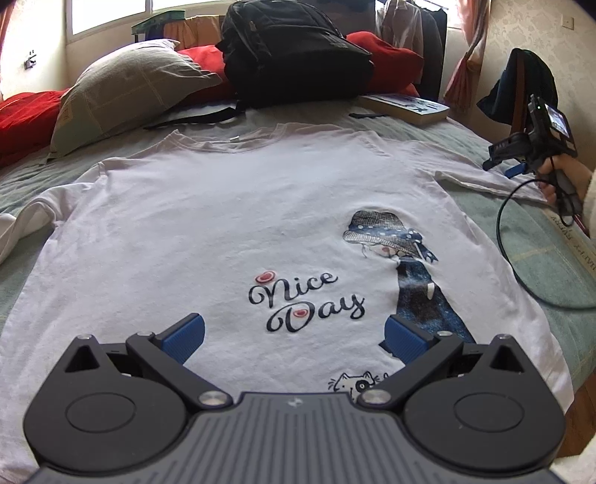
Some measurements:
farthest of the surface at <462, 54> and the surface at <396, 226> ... surface at <462, 54>
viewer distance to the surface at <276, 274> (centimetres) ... 20
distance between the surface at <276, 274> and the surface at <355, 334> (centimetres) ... 7
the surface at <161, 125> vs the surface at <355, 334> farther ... surface at <161, 125>
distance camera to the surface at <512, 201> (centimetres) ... 32
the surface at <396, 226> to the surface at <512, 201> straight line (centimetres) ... 25
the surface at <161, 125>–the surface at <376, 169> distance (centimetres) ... 44
